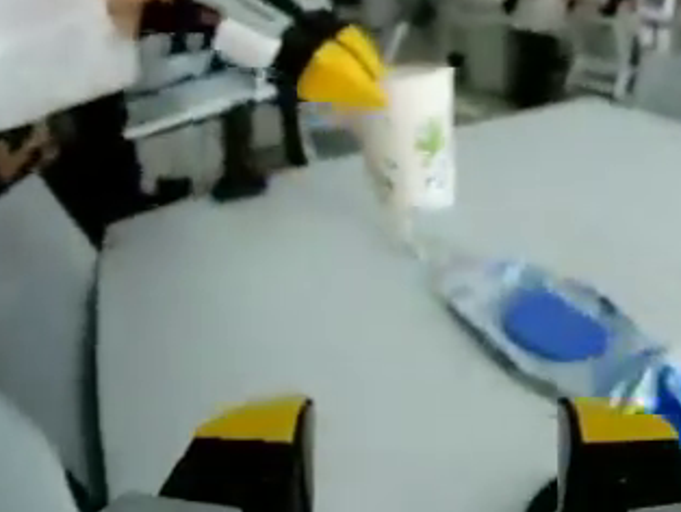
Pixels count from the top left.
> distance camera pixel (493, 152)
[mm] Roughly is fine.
772
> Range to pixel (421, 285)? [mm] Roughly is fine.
476
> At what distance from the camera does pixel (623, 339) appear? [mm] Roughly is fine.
338
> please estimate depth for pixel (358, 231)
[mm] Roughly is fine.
595
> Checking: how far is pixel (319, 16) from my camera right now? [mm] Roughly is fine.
233
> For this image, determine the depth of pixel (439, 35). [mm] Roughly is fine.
4385
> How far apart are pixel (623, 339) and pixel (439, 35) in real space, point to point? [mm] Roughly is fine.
4769
